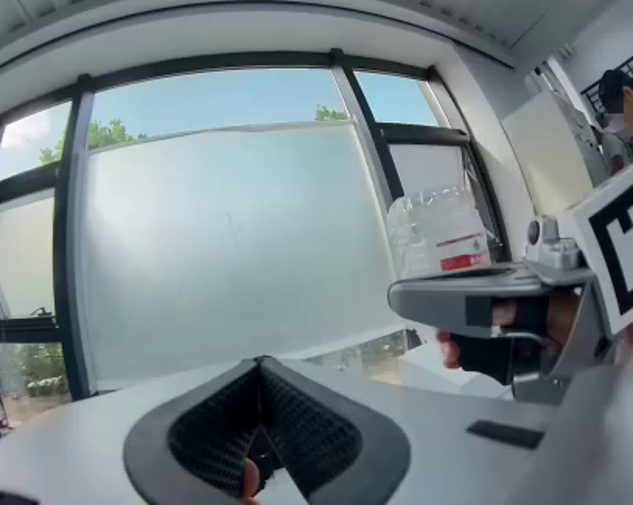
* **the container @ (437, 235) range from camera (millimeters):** 655
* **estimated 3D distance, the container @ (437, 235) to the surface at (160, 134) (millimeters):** 1321
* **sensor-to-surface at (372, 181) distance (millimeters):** 1328
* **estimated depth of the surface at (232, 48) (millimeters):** 1105
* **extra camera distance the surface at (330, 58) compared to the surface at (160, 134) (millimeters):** 382
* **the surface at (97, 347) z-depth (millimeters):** 743
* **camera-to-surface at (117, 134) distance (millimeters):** 891
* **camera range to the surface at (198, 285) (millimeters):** 953
